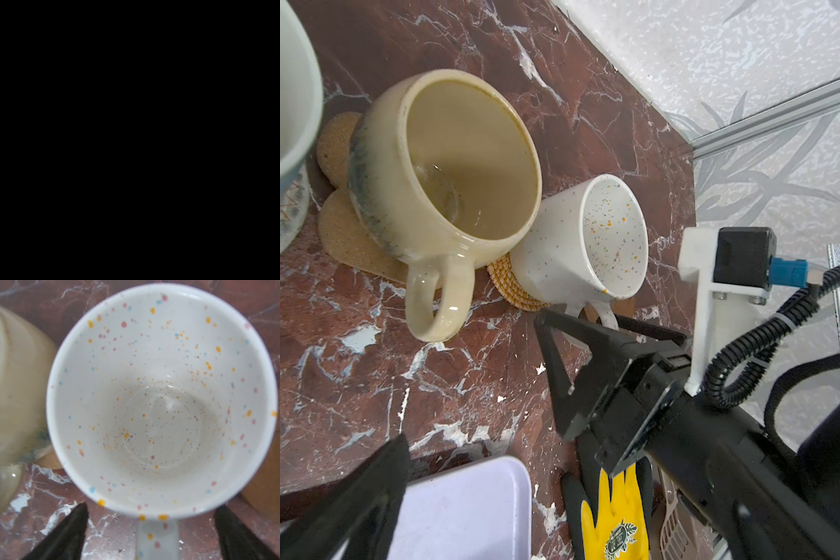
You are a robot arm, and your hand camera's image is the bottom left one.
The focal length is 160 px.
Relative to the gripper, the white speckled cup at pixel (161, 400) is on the right.
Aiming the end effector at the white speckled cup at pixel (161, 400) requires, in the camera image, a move up.
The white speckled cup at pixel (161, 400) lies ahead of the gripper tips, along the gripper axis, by seventy-six millimetres.
